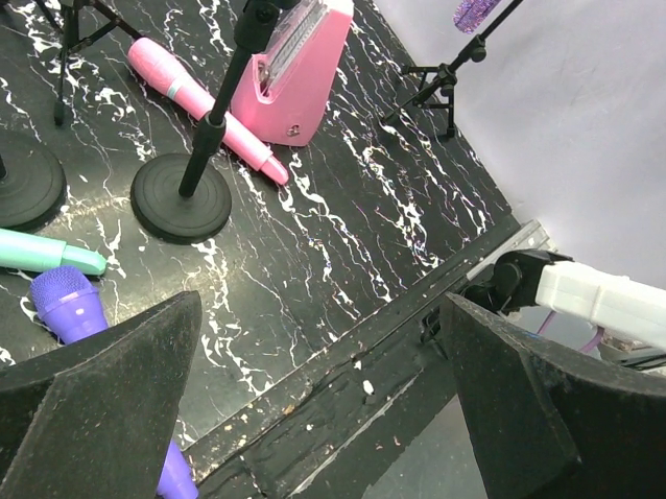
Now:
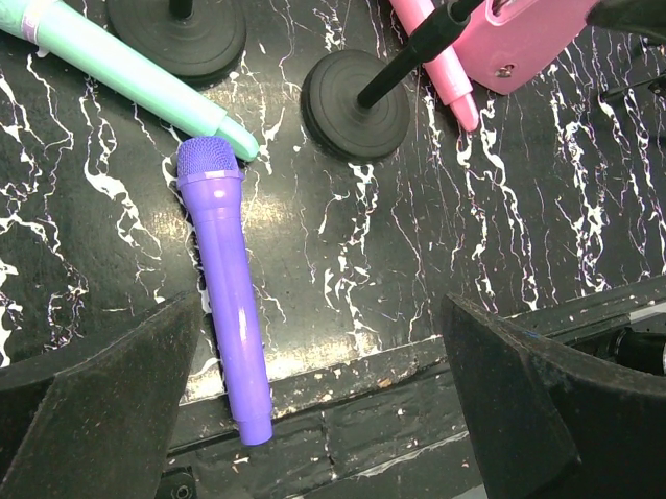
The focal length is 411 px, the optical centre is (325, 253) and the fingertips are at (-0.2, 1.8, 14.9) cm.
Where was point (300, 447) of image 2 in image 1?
[231, 494]
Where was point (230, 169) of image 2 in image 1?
[82, 288]
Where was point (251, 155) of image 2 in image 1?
[100, 268]
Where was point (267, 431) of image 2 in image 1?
[193, 492]
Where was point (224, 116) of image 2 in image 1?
[65, 246]
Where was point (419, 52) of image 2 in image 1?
[202, 151]
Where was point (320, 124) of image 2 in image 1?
[155, 222]
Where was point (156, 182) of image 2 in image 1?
[19, 321]
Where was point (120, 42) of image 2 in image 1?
out of view
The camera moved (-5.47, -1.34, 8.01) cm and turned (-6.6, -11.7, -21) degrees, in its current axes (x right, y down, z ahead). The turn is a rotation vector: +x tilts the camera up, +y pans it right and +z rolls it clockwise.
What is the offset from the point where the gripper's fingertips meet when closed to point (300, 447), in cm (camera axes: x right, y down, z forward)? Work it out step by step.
Same point in image 1: (231, 494)
Lens distortion: small
With the camera's turn undone = (231, 494) rotated by (6.6, 11.7, 21) degrees = (253, 397)
Shift in y = 397 - 447 = -50 px
Pixels from centre = 397 - 253 = 144 px
Depth = (focal length · move down - pixels from centre · move ahead) / shift = (411 · (-1.34) - 144 · 8.01) / (-50) = (-550.74 - 1153.44) / (-50) = -1704.18 / (-50) = 34.1 cm
Right of the camera ≈ -2.1 cm
Down from the camera ≈ 16.2 cm
Offset = (right, down, depth) - fingertips = (-2.1, 16.2, 34.1) - (-0.2, 1.8, 14.9) = (-1.9, 14.4, 19.2) cm
Between the fingers? no
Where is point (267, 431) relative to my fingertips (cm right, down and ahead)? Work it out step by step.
Same point in image 1: (193, 492)
Lens distortion: small
With the camera's turn undone = (193, 492) rotated by (6.6, 11.7, 21) degrees = (224, 381)
Shift in y = 381 - 431 = -50 px
Pixels from centre = 381 - 253 = 128 px
Depth = (focal length · move down - pixels from centre · move ahead) / shift = (411 · (-1.34) - 128 · 8.01) / (-50) = (-550.74 - 1025.28) / (-50) = -1576.02 / (-50) = 31.5 cm
Right of the camera = (x - centre x) · depth / focal length = (267 - 325) · 31.5 / 411 = -4.4 cm
Down from the camera = (y - centre y) · depth / focal length = (431 - 253) · 31.5 / 411 = 13.6 cm
Offset = (right, down, depth) - fingertips = (-4.4, 13.6, 31.5) - (-0.2, 1.8, 14.9) = (-4.2, 11.8, 16.6) cm
Between the fingers? no
